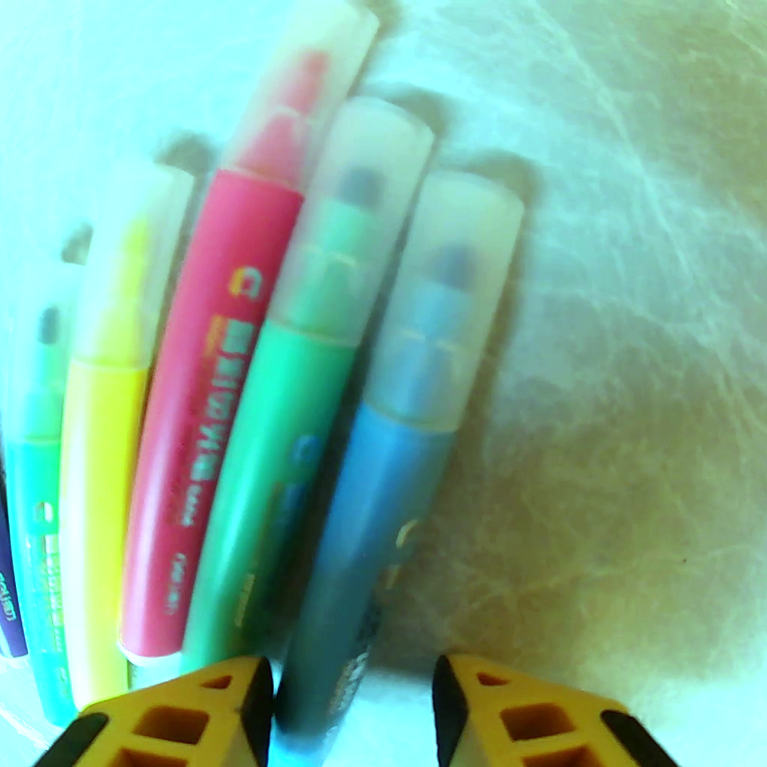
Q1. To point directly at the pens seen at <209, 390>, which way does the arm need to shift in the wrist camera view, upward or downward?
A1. up

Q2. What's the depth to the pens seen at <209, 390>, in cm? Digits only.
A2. 7.8

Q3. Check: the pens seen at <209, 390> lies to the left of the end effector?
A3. yes

